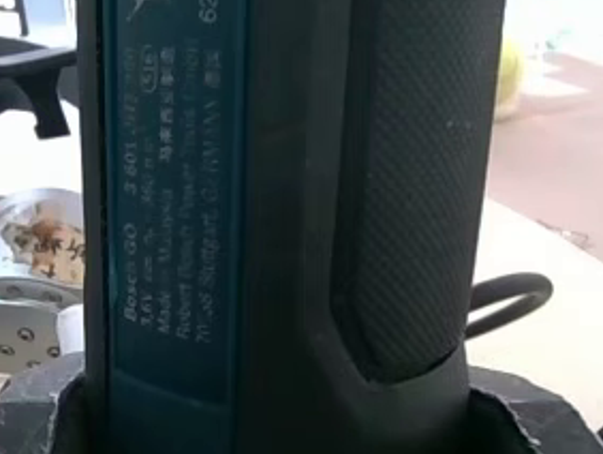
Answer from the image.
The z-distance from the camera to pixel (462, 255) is 3 in.
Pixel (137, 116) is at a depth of 3 in.
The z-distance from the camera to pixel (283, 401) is 3 in.
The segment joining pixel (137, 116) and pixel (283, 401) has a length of 1 in.
